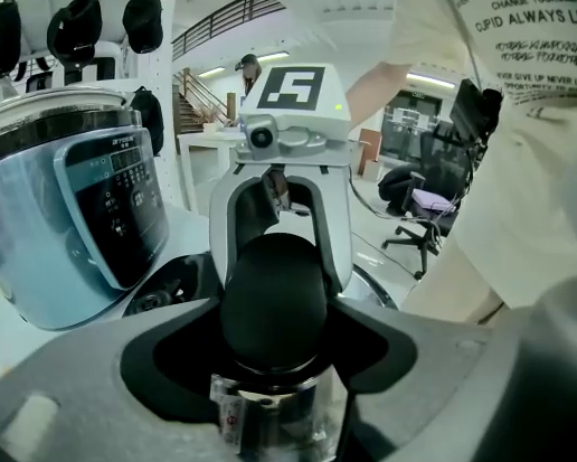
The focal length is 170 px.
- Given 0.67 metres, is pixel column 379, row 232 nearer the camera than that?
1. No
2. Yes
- 1
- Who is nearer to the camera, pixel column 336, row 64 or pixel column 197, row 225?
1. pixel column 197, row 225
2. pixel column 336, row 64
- 1
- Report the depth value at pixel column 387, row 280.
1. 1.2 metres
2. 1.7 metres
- 1
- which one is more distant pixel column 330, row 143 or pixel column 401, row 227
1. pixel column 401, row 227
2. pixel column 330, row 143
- 1
